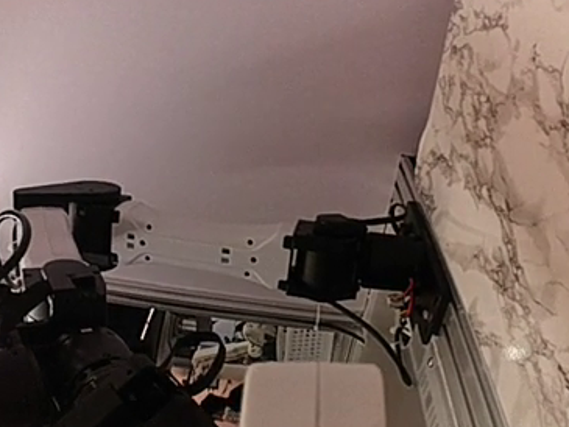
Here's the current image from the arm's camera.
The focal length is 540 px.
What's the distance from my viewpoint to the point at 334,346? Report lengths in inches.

Around 43.1 inches.

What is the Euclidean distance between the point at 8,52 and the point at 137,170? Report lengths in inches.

Around 10.5 inches.

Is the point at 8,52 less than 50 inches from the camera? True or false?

True.

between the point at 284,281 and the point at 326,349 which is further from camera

The point at 326,349.

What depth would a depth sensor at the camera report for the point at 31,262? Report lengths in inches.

Around 16.0 inches.

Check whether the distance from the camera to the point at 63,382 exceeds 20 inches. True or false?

False.

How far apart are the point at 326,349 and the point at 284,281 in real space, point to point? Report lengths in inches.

Around 23.5 inches.

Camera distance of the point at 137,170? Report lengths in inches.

Around 30.5 inches.

